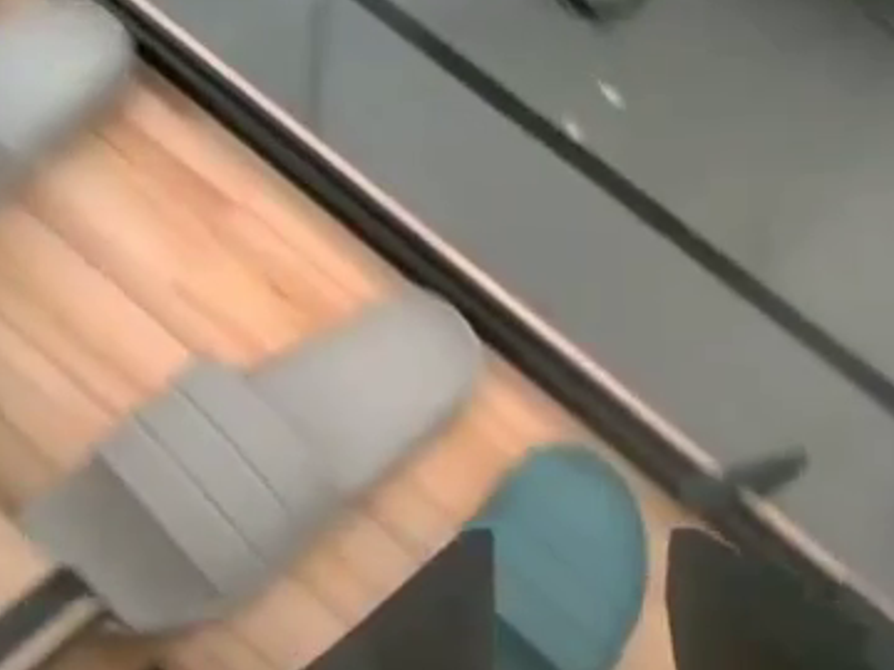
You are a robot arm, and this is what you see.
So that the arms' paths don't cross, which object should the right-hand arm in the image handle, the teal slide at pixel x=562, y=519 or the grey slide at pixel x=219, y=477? the teal slide
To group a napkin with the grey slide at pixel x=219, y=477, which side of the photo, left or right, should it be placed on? left
